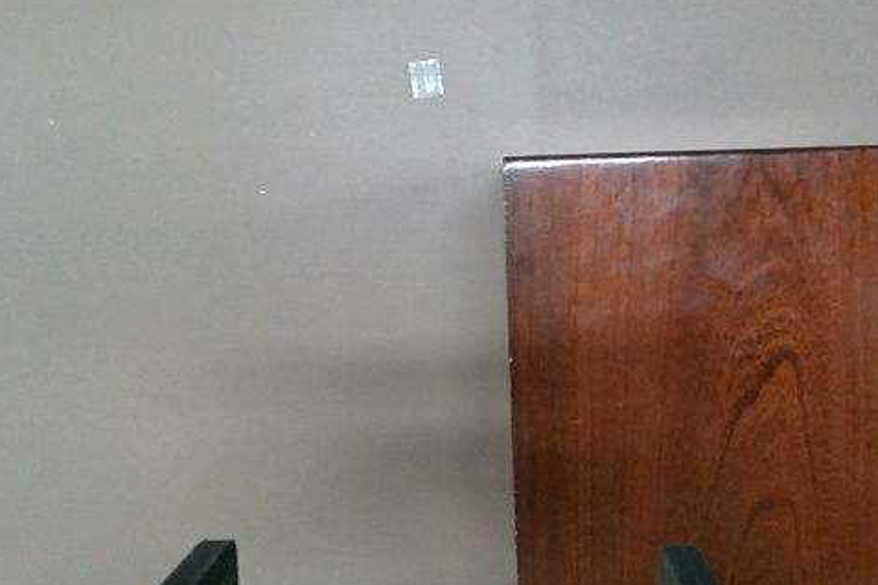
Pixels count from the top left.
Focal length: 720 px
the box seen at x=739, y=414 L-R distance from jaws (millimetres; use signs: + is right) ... +150
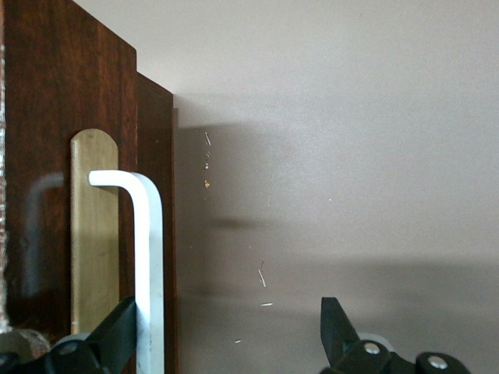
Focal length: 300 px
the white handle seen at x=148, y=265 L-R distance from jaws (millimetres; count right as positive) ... -37
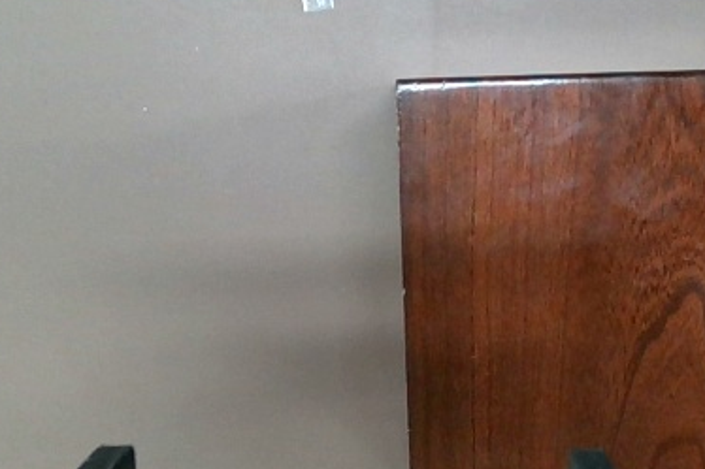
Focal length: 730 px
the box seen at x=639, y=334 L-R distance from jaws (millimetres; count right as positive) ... +141
